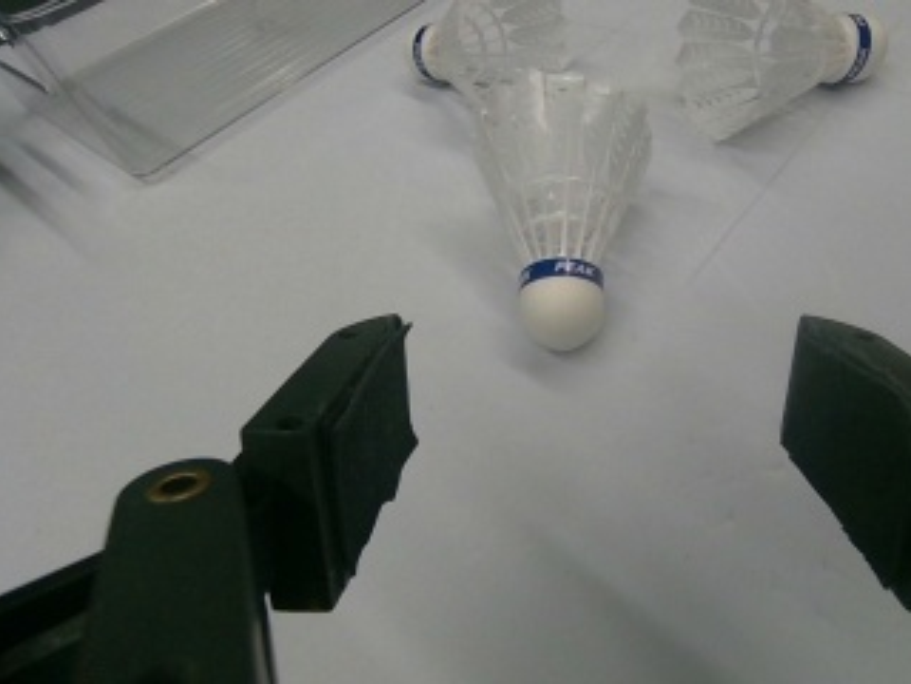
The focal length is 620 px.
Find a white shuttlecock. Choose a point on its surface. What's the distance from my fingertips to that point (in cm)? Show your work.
Where the fingertips would meet: pixel (596, 389), depth ≈ 11.2 cm
White shuttlecock: pixel (770, 52), depth ≈ 22.4 cm
Forward = object depth - fingertip depth = 22.4 - 11.2 = 11.2 cm
Right of the fingertips ≈ 7.2 cm
Down from the fingertips ≈ -11.5 cm
Distance = √(forward² + right² + down²) = √(11.2² + 7.2² + (-11.5)²) = 17.6 cm
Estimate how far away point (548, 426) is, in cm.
17.9
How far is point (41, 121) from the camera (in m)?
0.345
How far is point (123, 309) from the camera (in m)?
0.238
